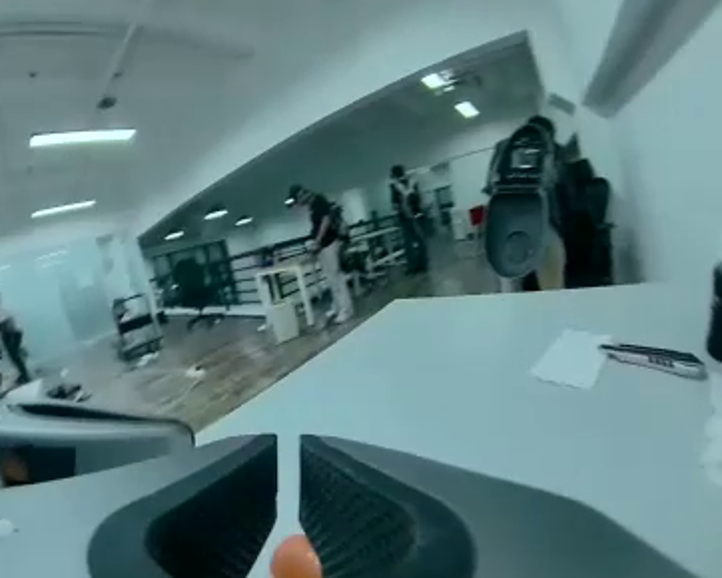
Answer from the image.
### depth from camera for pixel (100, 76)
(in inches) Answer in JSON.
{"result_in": 74.1}

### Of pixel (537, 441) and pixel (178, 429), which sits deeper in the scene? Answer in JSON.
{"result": "pixel (537, 441)"}

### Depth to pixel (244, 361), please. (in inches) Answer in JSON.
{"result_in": 94.1}

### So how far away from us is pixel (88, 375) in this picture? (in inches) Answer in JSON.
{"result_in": 97.7}

